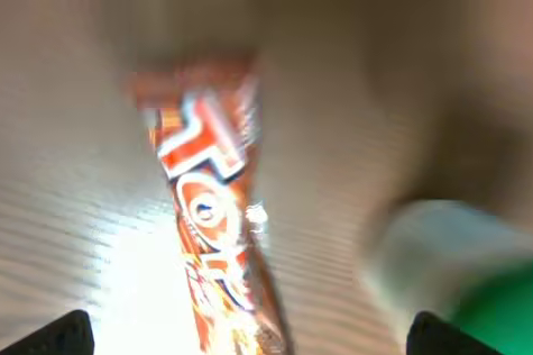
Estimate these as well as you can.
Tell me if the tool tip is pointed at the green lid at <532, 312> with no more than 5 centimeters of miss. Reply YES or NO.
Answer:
NO
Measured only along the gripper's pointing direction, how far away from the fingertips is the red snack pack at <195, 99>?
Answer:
roughly 8.9 centimeters
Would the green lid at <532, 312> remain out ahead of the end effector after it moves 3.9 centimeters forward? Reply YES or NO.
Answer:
NO
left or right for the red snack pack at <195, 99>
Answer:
left
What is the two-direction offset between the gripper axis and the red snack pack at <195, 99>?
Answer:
2.1 centimeters to the left, 4.3 centimeters up
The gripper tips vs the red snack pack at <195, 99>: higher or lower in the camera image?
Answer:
lower
